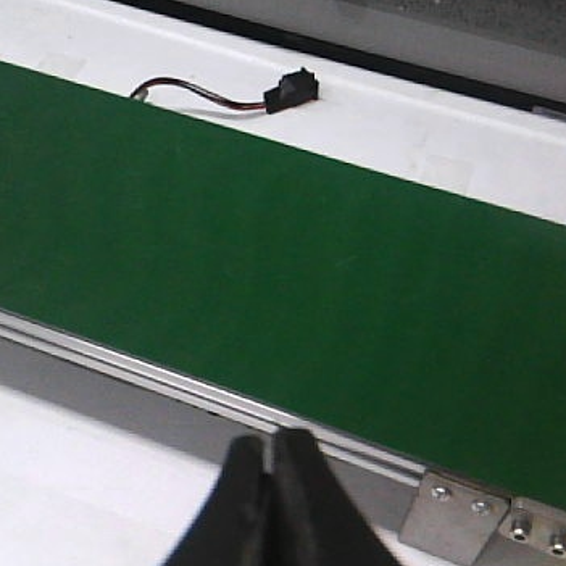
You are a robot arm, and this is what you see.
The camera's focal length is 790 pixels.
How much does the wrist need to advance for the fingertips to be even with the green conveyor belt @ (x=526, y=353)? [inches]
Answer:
8.4 inches
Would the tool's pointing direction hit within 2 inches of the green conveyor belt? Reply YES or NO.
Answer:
NO
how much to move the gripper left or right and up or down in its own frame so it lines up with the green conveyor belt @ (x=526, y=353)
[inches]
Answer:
right by 4.2 inches and down by 3.1 inches
